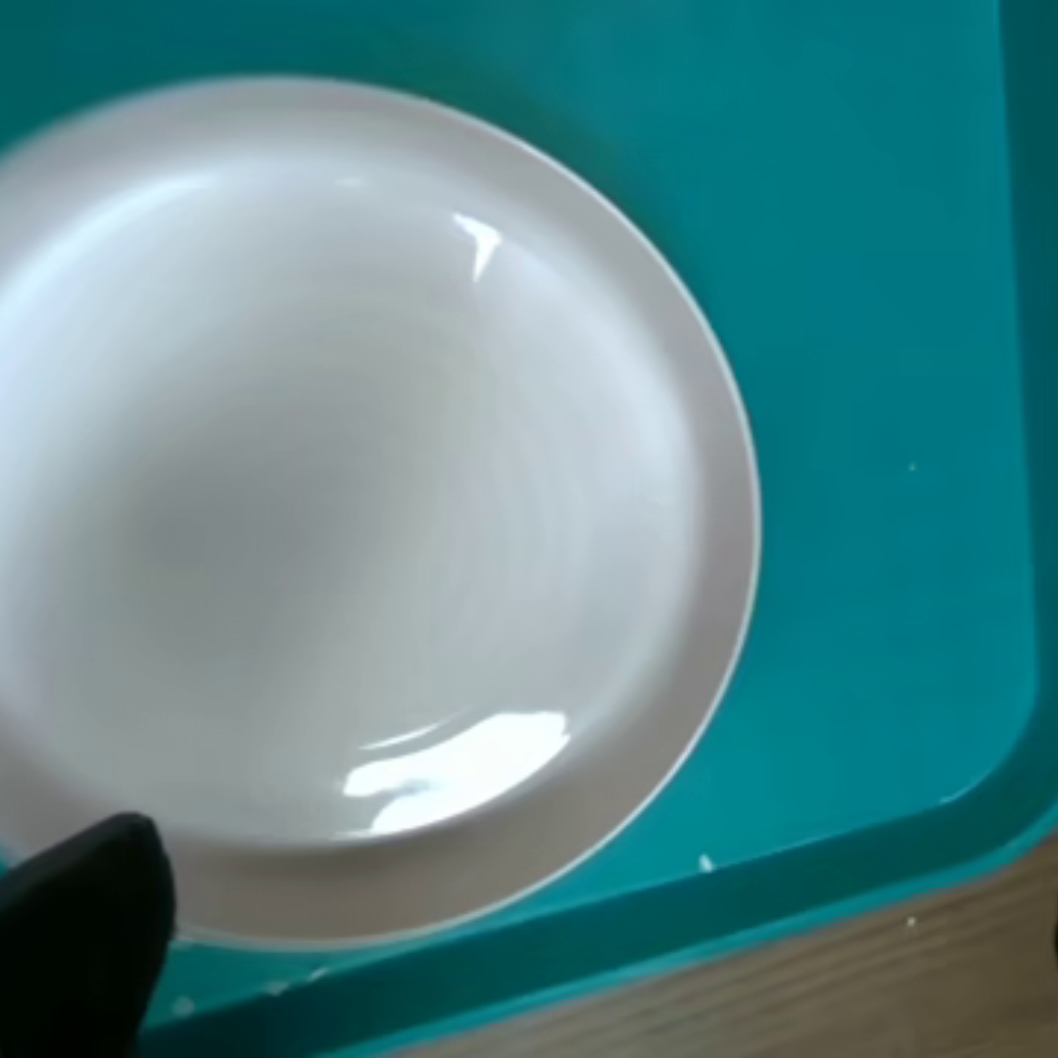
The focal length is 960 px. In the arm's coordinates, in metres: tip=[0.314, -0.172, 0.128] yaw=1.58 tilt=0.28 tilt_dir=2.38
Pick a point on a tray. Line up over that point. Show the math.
Tray: at (841, 148)
Where the gripper would land: (503, 534)
Offset right in the image ≈ 0.078 m
Offset up in the image ≈ 0.086 m
Image right, in the arm's axes = (cos(yaw), sin(yaw)) = (cos(1.58), sin(1.58)) = (-0.009, 1.000)
Image up, in the arm's axes = (-sin(yaw), cos(yaw)) = (-1.000, -0.009)
Move = offset right × image right + offset up × image up = 0.078 × (-0.009, 1.000) + 0.086 × (-1.000, -0.009) = (-0.087, 0.077) m
Target = tip + move = (0.314, -0.172) + (-0.087, 0.077) = (0.227, -0.095) m
Length of the move = √((-0.087)² + 0.077²) = 0.116 m
Lined up already (within 0.02 m)? 0.116 ≥ 0.02, so no
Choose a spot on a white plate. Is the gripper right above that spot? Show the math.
White plate: at (286, 501)
Where the gripper would land: (503, 534)
Offset right in the image ≈ -0.047 m
Offset up in the image ≈ 0.009 m
Image right, in the arm's axes = (cos(yaw), sin(yaw)) = (cos(1.58), sin(1.58)) = (-0.009, 1.000)
Image up, in the arm's axes = (-sin(yaw), cos(yaw)) = (-1.000, -0.009)
Move = offset right × image right + offset up × image up = -0.047 × (-0.009, 1.000) + 0.009 × (-1.000, -0.009) = (-0.009, -0.047) m
Target = tip + move = (0.314, -0.172) + (-0.009, -0.047) = (0.305, -0.219) m
Length of the move = √((-0.009)² + (-0.047)²) = 0.048 m
Lined up (within 0.02 m)? 0.048 ≥ 0.02, so no
